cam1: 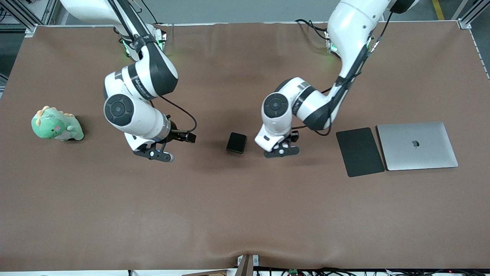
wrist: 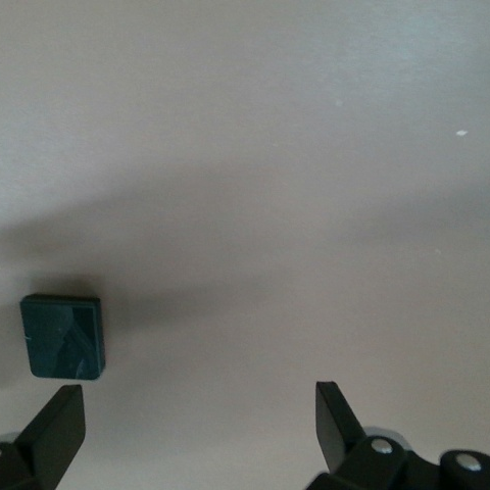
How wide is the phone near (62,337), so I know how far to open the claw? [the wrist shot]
3.0 in
